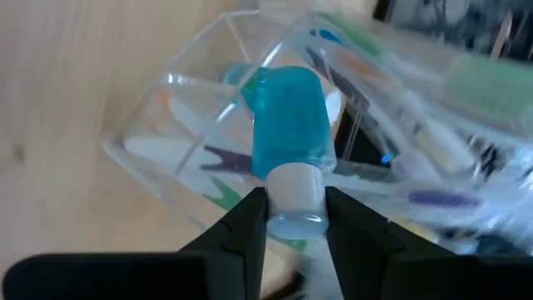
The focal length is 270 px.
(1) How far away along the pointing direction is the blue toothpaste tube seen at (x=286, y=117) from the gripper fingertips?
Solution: About 9 mm.
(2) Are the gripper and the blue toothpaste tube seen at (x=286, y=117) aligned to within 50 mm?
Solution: Yes.
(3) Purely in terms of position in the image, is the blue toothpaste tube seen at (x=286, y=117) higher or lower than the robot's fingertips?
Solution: Higher.
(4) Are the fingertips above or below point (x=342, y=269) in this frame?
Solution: Above.
